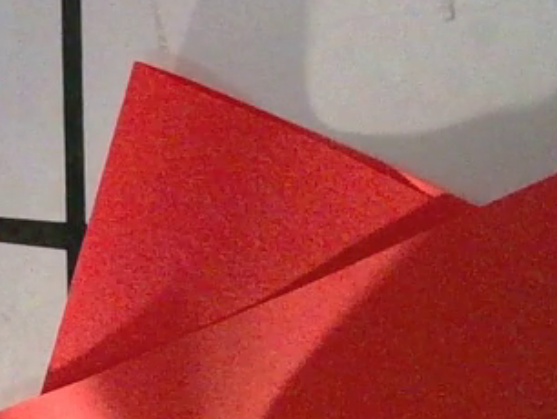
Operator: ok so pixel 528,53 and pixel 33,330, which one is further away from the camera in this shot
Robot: pixel 33,330
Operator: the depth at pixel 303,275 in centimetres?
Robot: approx. 8.0 centimeters
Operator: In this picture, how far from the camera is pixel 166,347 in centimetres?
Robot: approx. 8.9 centimeters
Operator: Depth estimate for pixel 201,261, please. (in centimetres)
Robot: approx. 8.7 centimeters
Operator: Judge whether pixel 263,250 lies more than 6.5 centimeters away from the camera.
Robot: yep
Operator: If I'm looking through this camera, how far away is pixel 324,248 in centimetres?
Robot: approx. 7.9 centimeters
